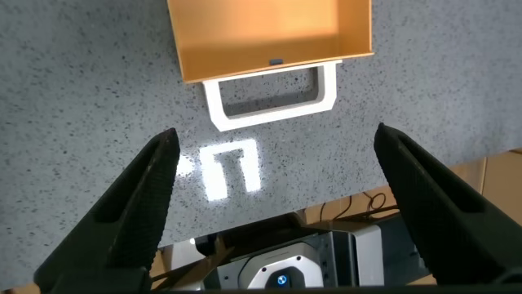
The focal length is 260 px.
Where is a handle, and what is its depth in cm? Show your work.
Pixel: (256, 118)
Opposite edges: (209, 106), (336, 83)
Span in pixels = √((336 − 209)² + (106 − 83)²) = 129 px
Physical span ≈ 14.5 cm
Distance = focal length × physical span ÷ span in pixels = 260 × 14.5 ÷ 129 = 29.2 cm
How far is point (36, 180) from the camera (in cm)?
27.1
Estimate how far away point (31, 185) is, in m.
0.271
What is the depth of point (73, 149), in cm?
27.4
